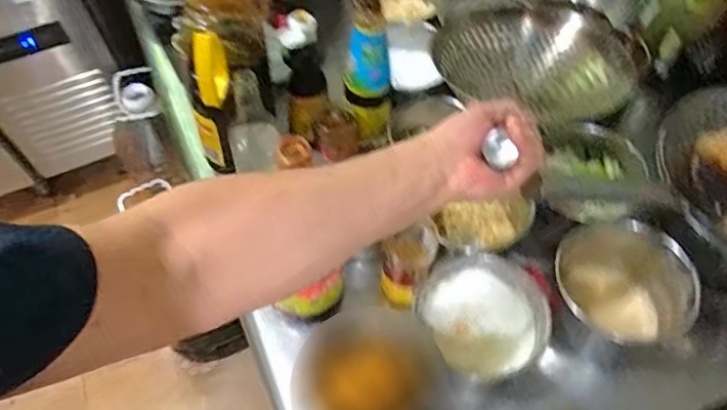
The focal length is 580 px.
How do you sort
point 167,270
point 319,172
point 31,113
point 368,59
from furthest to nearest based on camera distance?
point 31,113 → point 368,59 → point 319,172 → point 167,270

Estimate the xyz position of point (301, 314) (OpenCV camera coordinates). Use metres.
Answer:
(-0.076, 0.134, 0.715)

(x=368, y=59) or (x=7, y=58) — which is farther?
(x=7, y=58)

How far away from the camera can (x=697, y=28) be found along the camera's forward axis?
856mm

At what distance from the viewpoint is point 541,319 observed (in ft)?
2.181

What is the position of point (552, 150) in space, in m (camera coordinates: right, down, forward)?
(0.264, -0.077, 0.813)

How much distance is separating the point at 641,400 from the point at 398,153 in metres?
0.454

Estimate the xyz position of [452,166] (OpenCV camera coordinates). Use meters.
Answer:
(0.073, -0.032, 0.482)

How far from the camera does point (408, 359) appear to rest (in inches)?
26.74

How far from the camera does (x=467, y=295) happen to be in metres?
0.718

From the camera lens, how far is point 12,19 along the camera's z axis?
1207mm

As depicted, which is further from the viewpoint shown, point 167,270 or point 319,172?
point 319,172

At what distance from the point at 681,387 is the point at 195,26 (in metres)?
0.734

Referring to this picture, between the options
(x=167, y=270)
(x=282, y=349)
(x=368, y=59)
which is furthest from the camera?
(x=282, y=349)

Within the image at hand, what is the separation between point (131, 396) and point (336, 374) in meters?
0.940

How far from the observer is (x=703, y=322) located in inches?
29.07

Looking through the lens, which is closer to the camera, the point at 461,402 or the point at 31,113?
the point at 461,402

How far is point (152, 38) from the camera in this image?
99.3 centimetres

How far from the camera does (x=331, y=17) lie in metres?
1.128

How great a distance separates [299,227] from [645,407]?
51.8cm

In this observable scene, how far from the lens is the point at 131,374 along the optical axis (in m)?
1.420

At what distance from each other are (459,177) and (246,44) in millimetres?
386

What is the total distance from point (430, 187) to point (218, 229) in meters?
0.178
